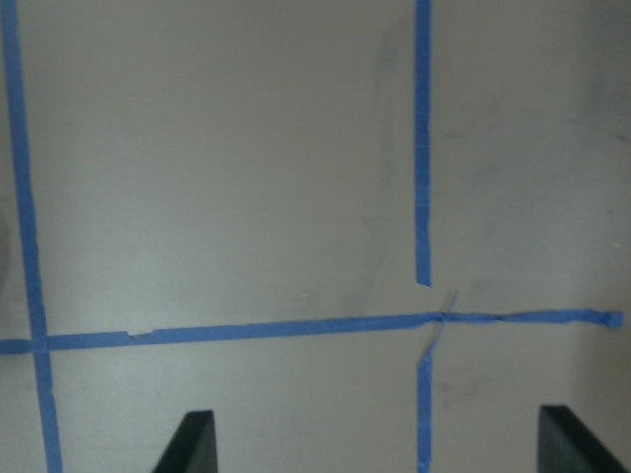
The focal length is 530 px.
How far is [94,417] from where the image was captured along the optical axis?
34.4cm

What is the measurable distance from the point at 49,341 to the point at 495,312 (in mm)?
284

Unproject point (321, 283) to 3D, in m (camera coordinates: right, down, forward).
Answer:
(0.004, 0.030, 0.339)

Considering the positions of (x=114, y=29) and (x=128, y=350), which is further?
(x=128, y=350)

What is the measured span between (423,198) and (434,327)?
0.09 meters

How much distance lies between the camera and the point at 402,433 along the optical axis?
1.158 feet

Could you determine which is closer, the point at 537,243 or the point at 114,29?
the point at 114,29

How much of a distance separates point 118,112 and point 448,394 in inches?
10.85

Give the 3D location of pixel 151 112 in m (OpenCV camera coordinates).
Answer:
(-0.099, -0.075, 0.323)

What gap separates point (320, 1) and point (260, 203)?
128 millimetres

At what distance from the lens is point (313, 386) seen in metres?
0.35

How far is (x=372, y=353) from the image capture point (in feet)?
1.13

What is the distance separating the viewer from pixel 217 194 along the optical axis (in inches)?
12.99

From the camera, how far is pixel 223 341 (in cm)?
34.1

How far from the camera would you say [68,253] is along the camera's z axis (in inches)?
13.02

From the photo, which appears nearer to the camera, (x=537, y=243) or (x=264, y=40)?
(x=264, y=40)

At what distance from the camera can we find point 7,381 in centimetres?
33.9

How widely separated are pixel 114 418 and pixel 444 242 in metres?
0.24

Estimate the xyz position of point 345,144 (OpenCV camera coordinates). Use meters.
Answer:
(0.019, -0.057, 0.329)

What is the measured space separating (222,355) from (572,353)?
23.1 centimetres

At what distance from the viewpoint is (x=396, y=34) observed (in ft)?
1.06
